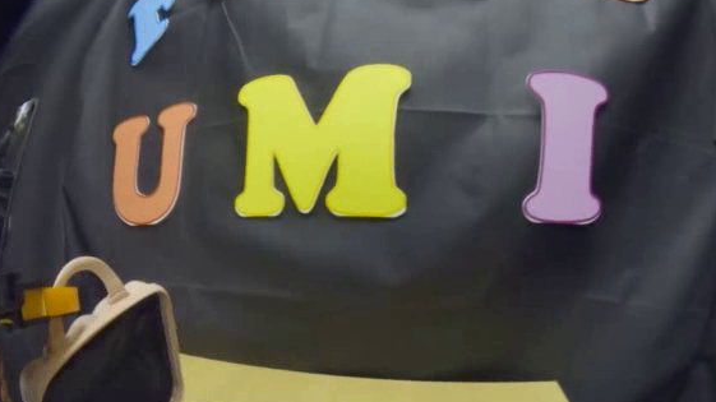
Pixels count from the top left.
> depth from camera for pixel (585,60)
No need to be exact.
Close to 0.65 m.
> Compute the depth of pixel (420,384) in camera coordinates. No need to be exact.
Its depth is about 0.73 m.
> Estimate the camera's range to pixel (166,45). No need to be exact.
It's about 0.86 m away.
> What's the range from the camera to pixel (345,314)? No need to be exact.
Somewhere near 0.78 m.
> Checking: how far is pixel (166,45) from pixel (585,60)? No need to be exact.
They're about 0.95 m apart.
